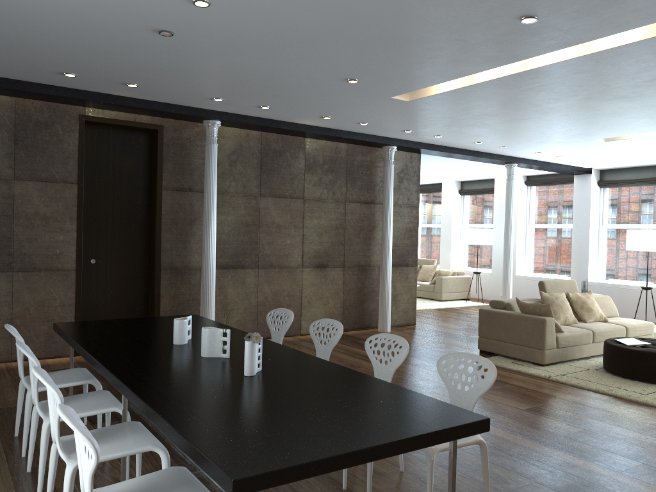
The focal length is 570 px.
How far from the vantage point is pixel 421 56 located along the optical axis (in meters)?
4.72

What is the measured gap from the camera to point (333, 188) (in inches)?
338

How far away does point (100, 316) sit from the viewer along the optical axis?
6.98m

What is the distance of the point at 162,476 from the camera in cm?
241

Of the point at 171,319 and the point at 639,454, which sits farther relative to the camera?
the point at 171,319

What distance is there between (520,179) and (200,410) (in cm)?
1209

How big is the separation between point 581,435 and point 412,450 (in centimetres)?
281

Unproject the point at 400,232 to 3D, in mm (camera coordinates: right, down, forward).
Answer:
(1200, -227, 9374)

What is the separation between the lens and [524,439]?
14.0ft

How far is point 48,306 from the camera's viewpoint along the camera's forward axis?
6.43 metres

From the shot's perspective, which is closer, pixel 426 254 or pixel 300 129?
pixel 300 129

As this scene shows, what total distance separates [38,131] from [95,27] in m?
2.57

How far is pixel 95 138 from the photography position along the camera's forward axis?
6878 millimetres

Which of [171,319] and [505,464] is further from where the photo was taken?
[171,319]

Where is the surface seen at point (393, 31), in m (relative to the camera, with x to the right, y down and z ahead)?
(0.48, -1.57, 4.15)

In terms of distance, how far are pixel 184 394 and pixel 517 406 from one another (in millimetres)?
3487

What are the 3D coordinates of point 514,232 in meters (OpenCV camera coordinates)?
(4.35, -0.31, 13.24)

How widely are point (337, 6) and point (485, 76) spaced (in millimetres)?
2222

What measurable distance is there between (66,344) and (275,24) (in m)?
4.53

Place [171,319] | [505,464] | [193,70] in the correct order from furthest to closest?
[193,70] → [171,319] → [505,464]

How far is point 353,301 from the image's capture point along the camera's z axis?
8.87 m

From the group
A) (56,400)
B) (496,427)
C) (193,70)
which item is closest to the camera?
(56,400)

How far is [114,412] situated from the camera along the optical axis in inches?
182
